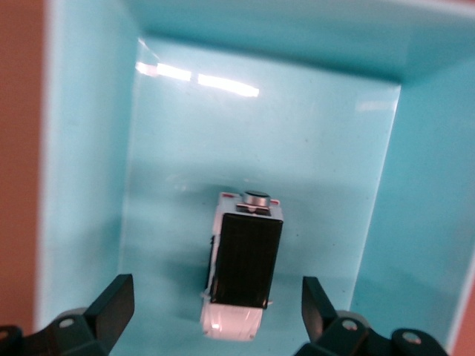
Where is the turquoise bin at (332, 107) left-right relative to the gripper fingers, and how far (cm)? 9.0 centimeters to the right
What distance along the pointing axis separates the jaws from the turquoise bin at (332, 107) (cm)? 9.2 centimeters
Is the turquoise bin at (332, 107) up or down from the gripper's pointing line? up
